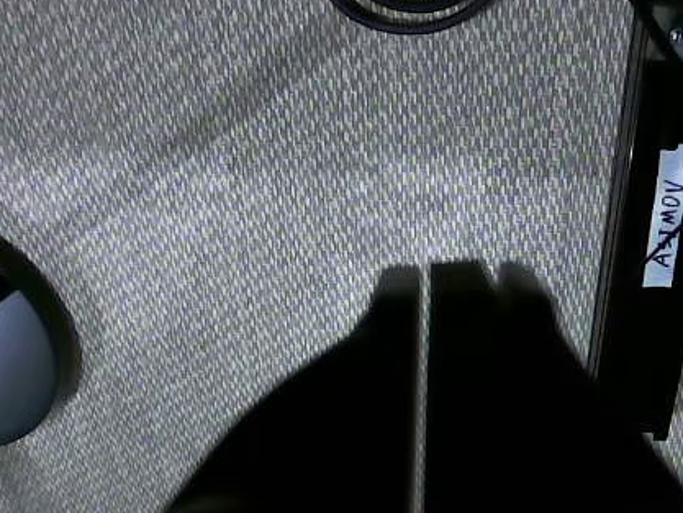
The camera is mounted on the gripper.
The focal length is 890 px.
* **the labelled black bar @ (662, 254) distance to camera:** 0.880 m
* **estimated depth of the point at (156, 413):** 1.197 m
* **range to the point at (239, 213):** 1.033 m
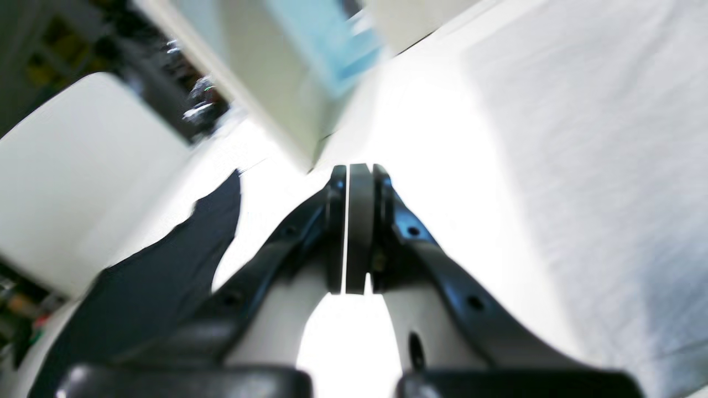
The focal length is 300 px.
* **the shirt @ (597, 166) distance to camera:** 0.228 m
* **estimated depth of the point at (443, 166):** 0.325 m
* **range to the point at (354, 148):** 0.455 m
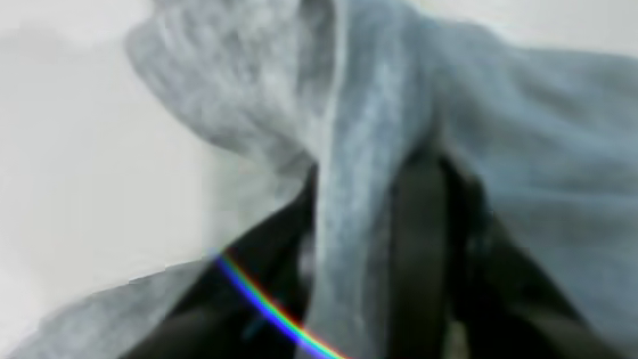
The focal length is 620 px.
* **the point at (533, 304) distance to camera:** 0.081 m
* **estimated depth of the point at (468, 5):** 0.227 m
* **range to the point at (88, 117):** 0.199 m
